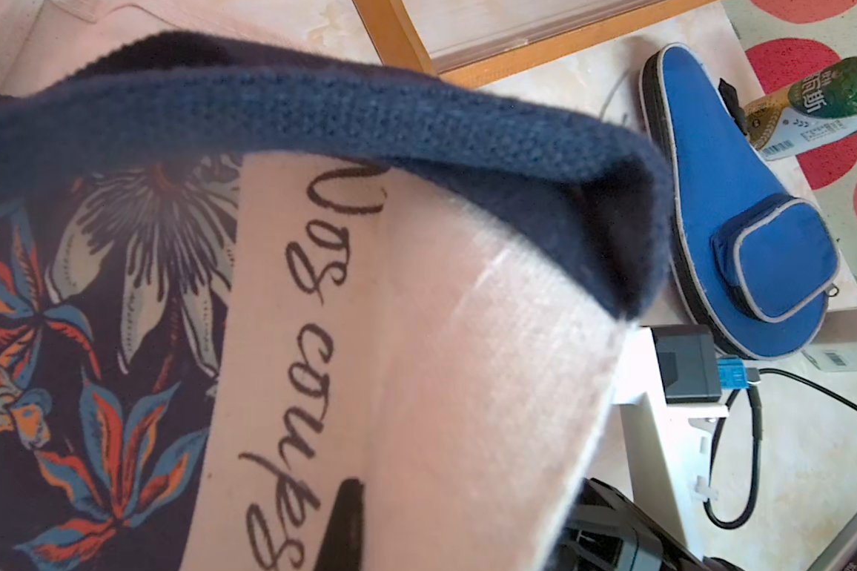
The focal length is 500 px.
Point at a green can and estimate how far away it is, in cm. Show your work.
Pixel: (846, 98)
Edges: (809, 76), (838, 139)
Apparent size = √((838 − 809)² + (139 − 76)²) = 69 px
Physical size ≈ 6.3 cm
Depth = focal length × physical size / apparent size = 500 × 6.3 / 69 = 45.7 cm
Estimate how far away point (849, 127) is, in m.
0.466
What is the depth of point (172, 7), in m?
0.347
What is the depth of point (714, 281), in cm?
42.7
